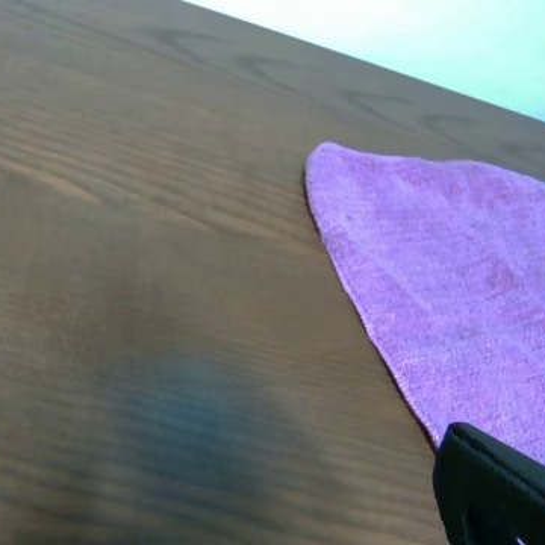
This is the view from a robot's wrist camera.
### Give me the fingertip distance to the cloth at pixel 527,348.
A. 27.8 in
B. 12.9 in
B. 12.9 in

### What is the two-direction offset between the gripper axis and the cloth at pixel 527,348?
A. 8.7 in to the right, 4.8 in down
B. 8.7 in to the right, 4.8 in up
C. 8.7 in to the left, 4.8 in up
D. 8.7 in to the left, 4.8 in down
A. 8.7 in to the right, 4.8 in down

